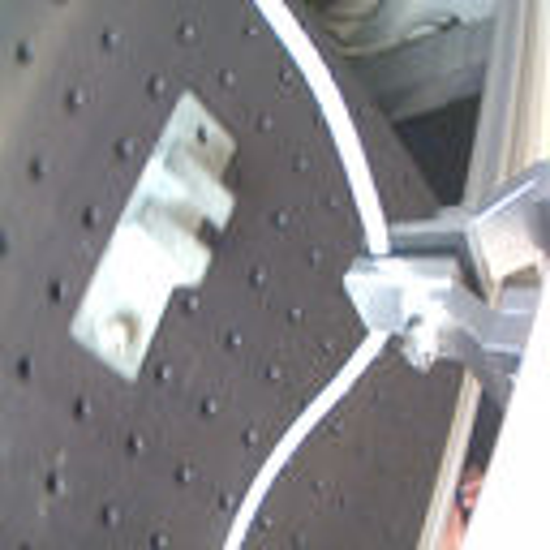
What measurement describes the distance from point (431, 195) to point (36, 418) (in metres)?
0.253

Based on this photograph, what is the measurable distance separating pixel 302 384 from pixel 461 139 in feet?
2.323

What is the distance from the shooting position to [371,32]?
2.968ft

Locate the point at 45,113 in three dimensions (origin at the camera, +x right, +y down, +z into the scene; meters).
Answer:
(-0.086, -0.047, 0.155)

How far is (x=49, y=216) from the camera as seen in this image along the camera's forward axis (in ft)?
0.513

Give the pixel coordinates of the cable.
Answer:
(345, 135)

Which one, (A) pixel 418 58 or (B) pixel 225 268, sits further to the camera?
(A) pixel 418 58

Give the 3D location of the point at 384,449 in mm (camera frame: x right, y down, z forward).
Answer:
(68, 78, 266)

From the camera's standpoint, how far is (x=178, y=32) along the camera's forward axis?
188 millimetres

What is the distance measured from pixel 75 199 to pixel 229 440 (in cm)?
10.3

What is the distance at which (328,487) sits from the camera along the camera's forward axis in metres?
0.239

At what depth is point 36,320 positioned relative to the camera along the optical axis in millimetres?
153

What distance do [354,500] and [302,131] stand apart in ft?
0.519

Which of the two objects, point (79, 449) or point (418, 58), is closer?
point (79, 449)

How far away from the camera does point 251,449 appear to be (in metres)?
0.209

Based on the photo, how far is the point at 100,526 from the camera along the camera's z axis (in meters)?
0.166

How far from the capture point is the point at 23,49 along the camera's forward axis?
15.1 centimetres

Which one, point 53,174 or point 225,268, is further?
point 225,268
